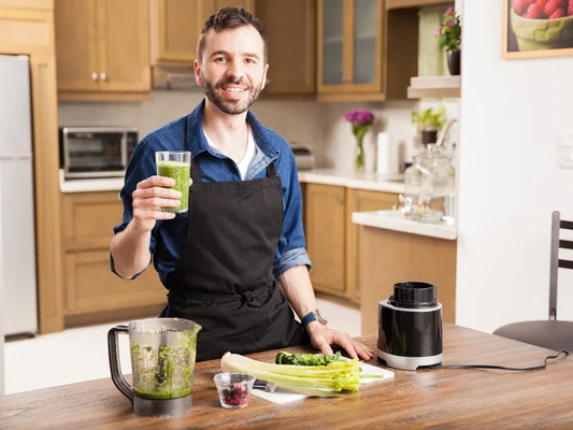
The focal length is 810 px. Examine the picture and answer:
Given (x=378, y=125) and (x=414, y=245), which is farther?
(x=378, y=125)

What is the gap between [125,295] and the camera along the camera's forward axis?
5272 mm

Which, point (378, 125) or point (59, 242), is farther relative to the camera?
point (378, 125)

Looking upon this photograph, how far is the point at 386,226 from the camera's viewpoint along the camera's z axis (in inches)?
142

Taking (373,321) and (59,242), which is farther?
(59,242)

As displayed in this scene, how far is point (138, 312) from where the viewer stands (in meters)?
5.45

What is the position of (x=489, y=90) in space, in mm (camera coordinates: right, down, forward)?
(807, -493, 3212)

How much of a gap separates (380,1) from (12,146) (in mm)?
2591

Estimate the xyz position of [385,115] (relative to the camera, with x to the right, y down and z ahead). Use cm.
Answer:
(74, -74, 604)

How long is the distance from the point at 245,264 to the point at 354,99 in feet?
13.4

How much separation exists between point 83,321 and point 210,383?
153 inches

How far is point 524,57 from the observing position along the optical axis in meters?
3.05

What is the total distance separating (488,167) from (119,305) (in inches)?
113

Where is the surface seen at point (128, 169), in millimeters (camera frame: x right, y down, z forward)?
(-376, -109, 1937)

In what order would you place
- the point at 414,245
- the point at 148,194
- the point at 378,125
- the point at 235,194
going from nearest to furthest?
the point at 148,194
the point at 235,194
the point at 414,245
the point at 378,125

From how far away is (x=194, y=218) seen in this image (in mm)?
1860

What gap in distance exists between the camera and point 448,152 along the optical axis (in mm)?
3691

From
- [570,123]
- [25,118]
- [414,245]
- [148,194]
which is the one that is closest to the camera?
[148,194]

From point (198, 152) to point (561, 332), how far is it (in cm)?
140

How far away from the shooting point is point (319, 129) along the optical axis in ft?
22.2

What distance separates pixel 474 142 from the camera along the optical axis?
10.8ft

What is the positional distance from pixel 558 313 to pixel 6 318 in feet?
10.6

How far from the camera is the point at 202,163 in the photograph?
1939 millimetres
